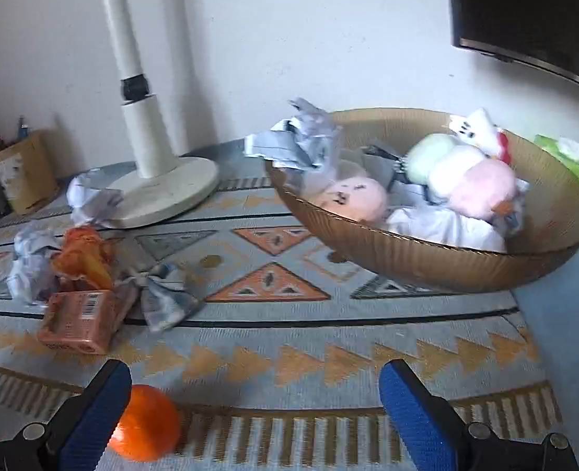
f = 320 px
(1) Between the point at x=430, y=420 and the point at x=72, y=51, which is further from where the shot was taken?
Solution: The point at x=72, y=51.
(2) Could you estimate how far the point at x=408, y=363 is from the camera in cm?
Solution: Approximately 16.2 cm.
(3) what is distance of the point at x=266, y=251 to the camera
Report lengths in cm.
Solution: Looks like 25.7 cm.
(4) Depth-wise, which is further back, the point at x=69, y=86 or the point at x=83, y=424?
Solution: The point at x=69, y=86 is the more distant one.
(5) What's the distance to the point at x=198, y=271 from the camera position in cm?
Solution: Around 24.2 cm.
